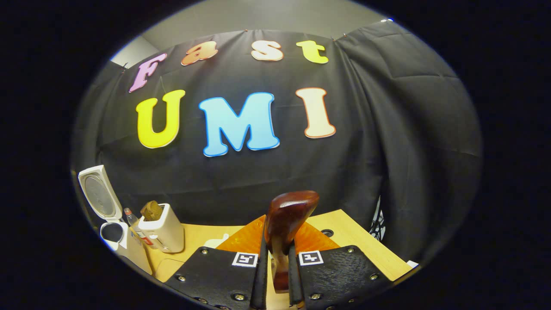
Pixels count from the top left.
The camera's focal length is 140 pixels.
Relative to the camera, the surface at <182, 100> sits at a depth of 0.484 meters.
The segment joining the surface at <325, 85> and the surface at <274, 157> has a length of 0.516 meters.
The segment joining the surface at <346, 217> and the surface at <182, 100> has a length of 0.944 meters.
